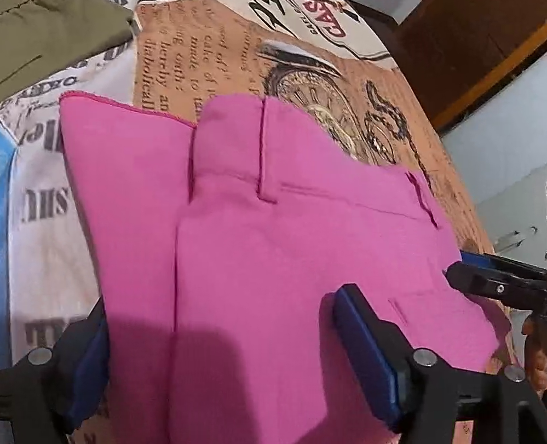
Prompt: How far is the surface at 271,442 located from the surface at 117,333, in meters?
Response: That's roughly 0.06 meters.

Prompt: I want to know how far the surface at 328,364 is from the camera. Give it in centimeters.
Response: 11 centimeters from the camera.

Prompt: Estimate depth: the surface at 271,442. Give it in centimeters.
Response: Maybe 9 centimeters.

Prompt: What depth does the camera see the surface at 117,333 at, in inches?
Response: The surface at 117,333 sits about 4 inches away.

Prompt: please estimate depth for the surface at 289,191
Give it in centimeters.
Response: That's 15 centimeters.

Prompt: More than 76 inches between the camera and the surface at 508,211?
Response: no

